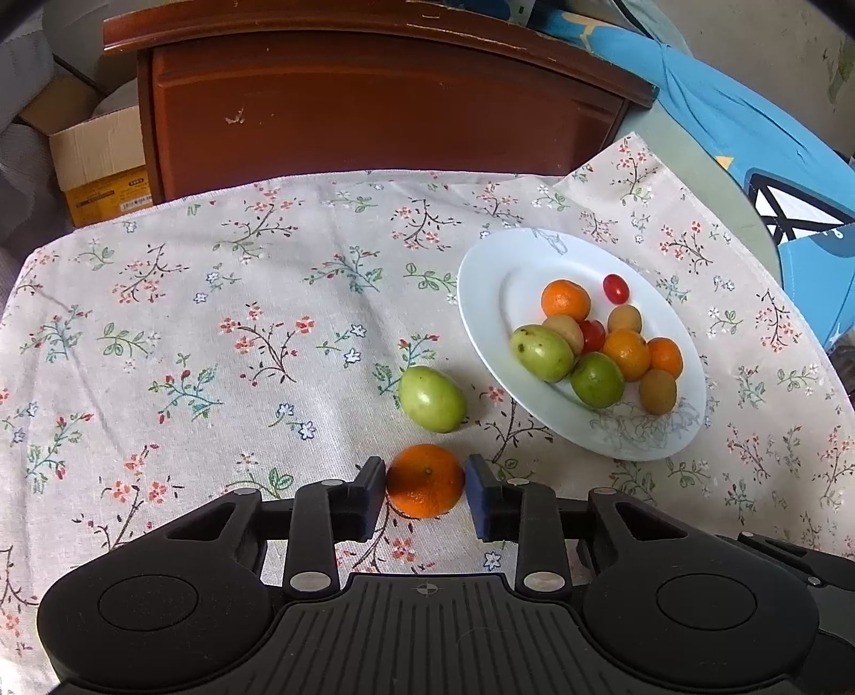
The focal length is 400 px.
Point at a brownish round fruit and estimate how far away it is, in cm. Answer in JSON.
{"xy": [657, 387], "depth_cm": 22.0}
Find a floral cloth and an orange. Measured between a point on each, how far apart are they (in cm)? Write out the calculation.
Floral cloth: at (188, 350), depth ≈ 19.0 cm
Orange: at (426, 476), depth ≈ 15.9 cm
Gap in the image plane ≈ 14.1 cm
Depth gap = 19.0 - 15.9 = 3.1 cm
Distance = √(gap in the image plane² + depth gap²) = √(14.1² + 3.1²) = 14.4 cm
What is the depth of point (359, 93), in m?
0.244
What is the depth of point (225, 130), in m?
0.225
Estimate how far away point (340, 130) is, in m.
0.266
